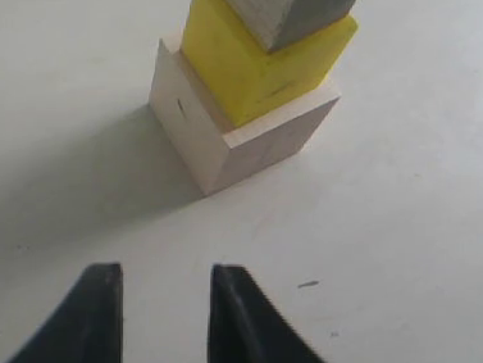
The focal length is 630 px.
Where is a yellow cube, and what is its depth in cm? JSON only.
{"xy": [250, 81], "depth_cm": 31.1}
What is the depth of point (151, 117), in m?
0.439
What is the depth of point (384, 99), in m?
0.466
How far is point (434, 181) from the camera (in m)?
0.440
